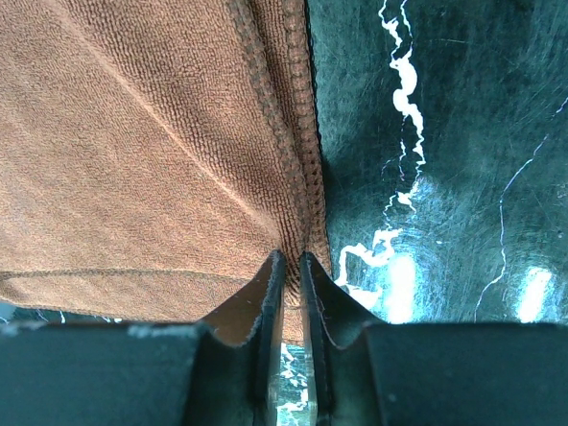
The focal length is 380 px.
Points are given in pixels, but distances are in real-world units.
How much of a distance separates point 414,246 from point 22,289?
0.256 metres

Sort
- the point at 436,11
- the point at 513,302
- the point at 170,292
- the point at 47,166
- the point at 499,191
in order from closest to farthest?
1. the point at 436,11
2. the point at 499,191
3. the point at 513,302
4. the point at 47,166
5. the point at 170,292

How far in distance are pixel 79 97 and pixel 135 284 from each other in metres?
0.112

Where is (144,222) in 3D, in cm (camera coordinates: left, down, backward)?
(6.7, 0.4, -18.1)

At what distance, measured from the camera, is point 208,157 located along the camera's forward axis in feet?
0.456

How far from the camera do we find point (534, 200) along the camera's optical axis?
12.4 centimetres

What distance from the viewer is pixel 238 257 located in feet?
0.570

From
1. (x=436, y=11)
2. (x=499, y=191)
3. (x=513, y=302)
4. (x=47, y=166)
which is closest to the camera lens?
(x=436, y=11)

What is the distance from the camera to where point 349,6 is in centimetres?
10.7

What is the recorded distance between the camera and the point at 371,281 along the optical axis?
0.168 m

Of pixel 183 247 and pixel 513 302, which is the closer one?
pixel 513 302

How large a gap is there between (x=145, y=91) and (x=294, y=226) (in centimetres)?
7.2

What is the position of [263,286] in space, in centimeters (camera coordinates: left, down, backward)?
(0.6, 2.1, -11.0)

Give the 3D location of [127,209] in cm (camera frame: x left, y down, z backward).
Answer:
(7.4, -0.2, -17.9)

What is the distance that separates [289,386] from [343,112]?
188 mm

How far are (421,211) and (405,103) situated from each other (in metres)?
0.043

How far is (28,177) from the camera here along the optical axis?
0.606 feet

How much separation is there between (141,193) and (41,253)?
10.2 cm

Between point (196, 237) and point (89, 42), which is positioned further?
point (196, 237)

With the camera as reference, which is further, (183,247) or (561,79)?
(183,247)

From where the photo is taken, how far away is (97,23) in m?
0.122

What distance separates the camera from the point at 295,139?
133 mm

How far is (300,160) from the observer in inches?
5.40
